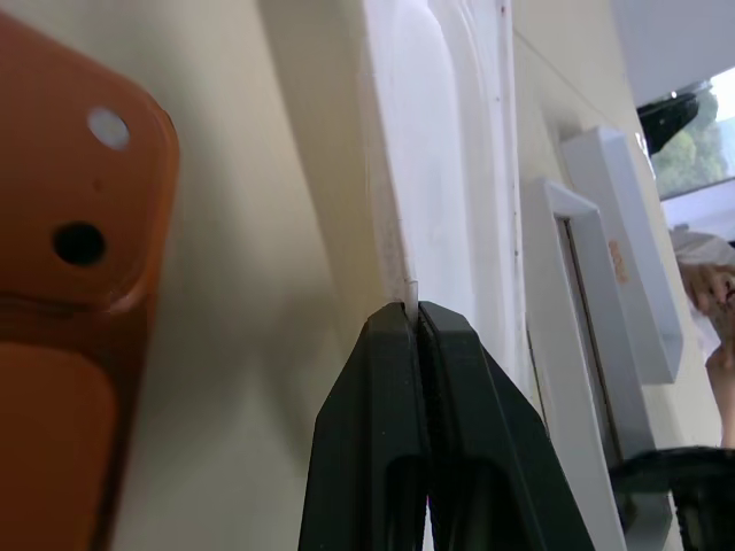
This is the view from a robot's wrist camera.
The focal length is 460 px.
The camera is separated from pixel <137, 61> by 3.6 inches.
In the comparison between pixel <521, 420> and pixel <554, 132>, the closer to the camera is pixel <521, 420>.
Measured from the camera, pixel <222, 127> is 4.1 inches away.
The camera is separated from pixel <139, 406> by 3.1 inches.
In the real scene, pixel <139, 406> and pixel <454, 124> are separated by 5.4 inches, point to point.
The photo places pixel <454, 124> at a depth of 6.5 inches.
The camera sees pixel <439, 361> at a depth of 2.8 inches.
